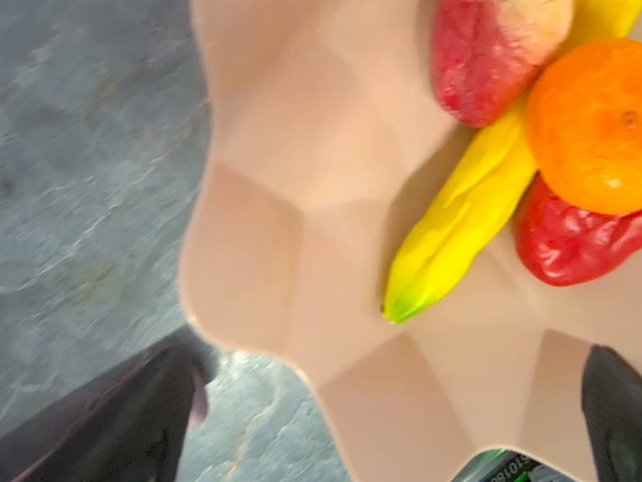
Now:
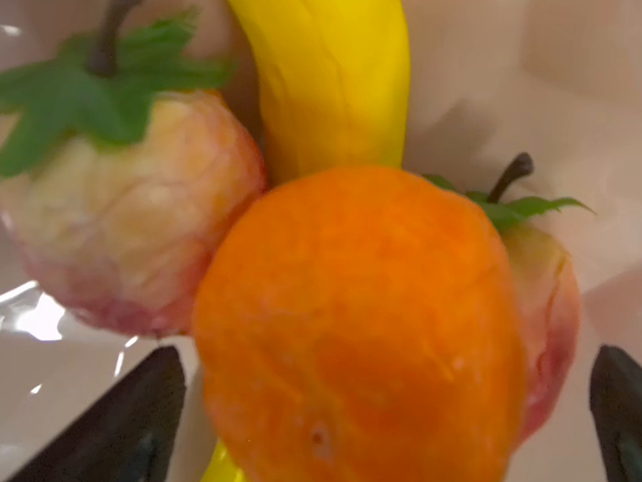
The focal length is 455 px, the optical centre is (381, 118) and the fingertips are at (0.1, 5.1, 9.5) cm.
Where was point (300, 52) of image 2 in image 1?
out of view
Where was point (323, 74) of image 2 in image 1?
out of view
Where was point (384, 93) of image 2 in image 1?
[627, 24]
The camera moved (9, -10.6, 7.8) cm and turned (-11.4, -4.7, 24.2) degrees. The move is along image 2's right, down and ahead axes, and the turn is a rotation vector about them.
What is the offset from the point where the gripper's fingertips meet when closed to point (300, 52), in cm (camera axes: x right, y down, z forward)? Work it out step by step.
In image 1: out of view, so can't triangulate
Estimated depth ≈ 8.2 cm
Right of the camera = (x - centre x) · depth / focal length = (300 - 381) · 8.2 / 455 = -1.5 cm
Down from the camera = (y - centre y) · depth / focal length = (52 - 118) · 8.2 / 455 = -1.2 cm
Offset = (right, down, depth) - fingertips = (-1.5, -1.2, 8.2) - (0.1, 5.1, 9.5) = (-1.6, -6.3, -1.3) cm
Between the fingers? no
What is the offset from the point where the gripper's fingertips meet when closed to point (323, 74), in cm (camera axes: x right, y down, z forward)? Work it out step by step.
In image 1: out of view, so can't triangulate
Estimated depth ≈ 8.4 cm
Right of the camera = (x - centre x) · depth / focal length = (323 - 381) · 8.4 / 455 = -1.1 cm
Down from the camera = (y - centre y) · depth / focal length = (74 - 118) · 8.4 / 455 = -0.8 cm
Offset = (right, down, depth) - fingertips = (-1.1, -0.8, 8.4) - (0.1, 5.1, 9.5) = (-1.2, -5.9, -1.1) cm
Between the fingers? no
